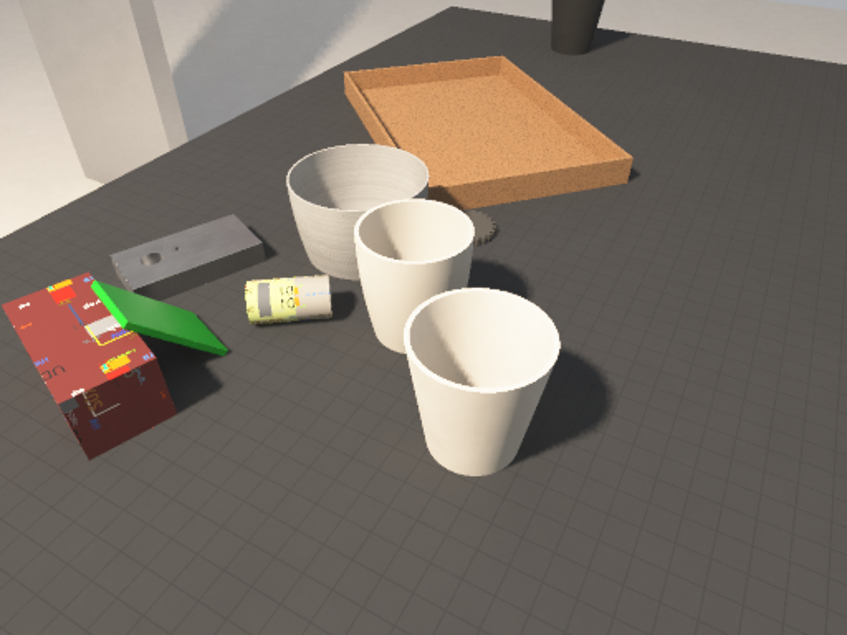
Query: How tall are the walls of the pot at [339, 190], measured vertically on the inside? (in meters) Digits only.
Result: 0.063
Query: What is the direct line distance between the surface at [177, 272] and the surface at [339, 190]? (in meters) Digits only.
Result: 0.164
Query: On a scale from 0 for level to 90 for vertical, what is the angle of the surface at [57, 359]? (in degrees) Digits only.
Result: 0
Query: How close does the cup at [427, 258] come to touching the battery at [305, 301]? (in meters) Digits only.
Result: 0.027
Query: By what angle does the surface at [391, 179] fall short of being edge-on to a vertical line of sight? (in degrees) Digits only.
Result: 6
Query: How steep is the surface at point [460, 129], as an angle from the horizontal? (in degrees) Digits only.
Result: 0
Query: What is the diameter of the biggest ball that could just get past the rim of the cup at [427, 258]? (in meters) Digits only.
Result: 0.075
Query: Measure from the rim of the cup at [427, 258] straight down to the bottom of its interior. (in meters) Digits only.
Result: 0.080
